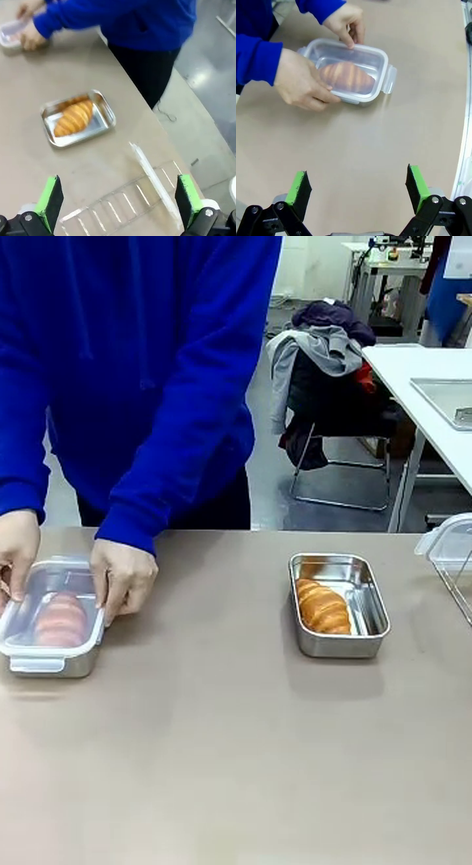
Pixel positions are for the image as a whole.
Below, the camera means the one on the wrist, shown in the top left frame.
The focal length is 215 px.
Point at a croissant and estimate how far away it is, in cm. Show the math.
Pixel: (73, 118)
Edge pixels: (55, 126), (92, 111)
Size in the image = sqrt((92 - 55)^2 + (126 - 111)^2) = 40 px
True size ≈ 11.1 cm
Depth = focal length * true size / size in the image = 215 * 11.1 / 40 = 59.7 cm
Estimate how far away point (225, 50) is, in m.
2.376
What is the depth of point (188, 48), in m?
2.246
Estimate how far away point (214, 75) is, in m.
2.098
